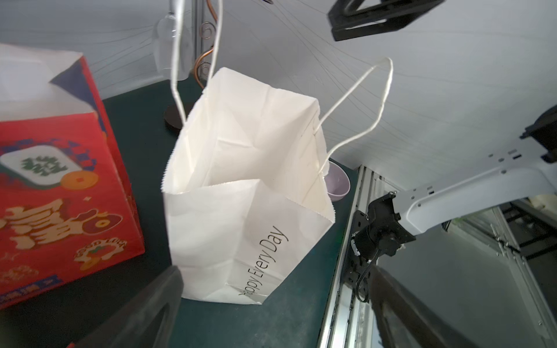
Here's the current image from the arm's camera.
### How far off is the glossy red bag at [60, 192] from the hand's fingertips? Roughly is fine. Write numbers in words.
Twenty-three centimetres.

